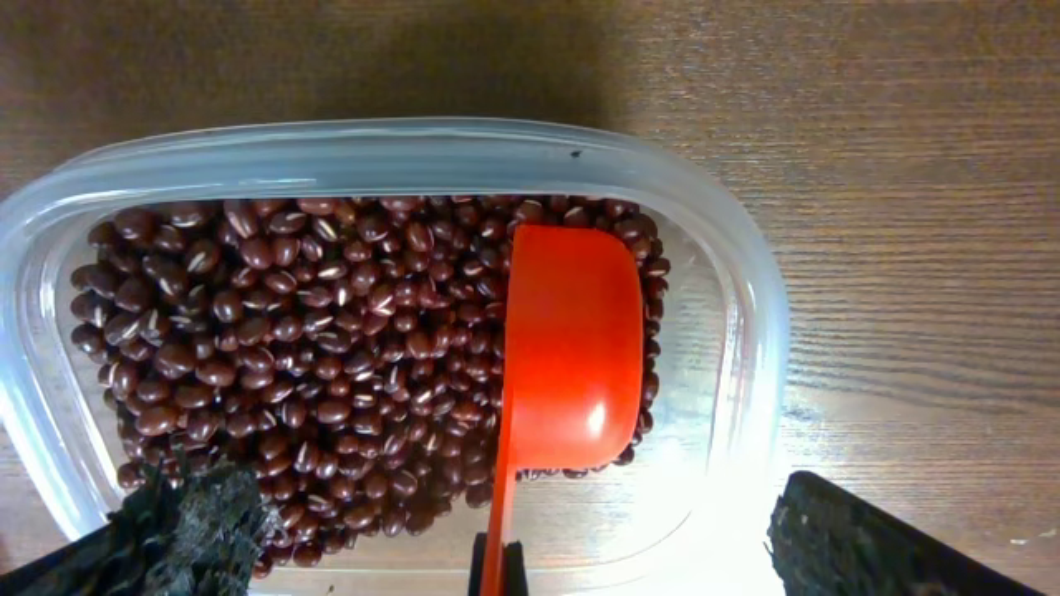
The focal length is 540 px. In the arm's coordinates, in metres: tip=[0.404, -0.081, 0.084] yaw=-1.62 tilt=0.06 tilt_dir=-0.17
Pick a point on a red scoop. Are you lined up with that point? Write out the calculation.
Red scoop: at (570, 346)
Spot straight below the gripper: (524, 433)
Error right in the image ≈ 0.009 m
Error up in the image ≈ 0.018 m
Image right, in the arm's axes = (cos(yaw), sin(yaw)) = (cos(-1.62), sin(-1.62)) = (-0.049, -0.999)
Image up, in the arm's axes = (-sin(yaw), cos(yaw)) = (0.999, -0.049)
Move = error right × image right + error up × image up = 0.009 × (-0.049, -0.999) + 0.018 × (0.999, -0.049) = (0.018, -0.010) m
Goal = tip + move = (0.404, -0.081) + (0.018, -0.010) = (0.422, -0.091) m
Distance to move = √(0.018² + (-0.010)²) = 0.021 m
Lined up (within 0.02 m)? 0.021 ≥ 0.02, so no
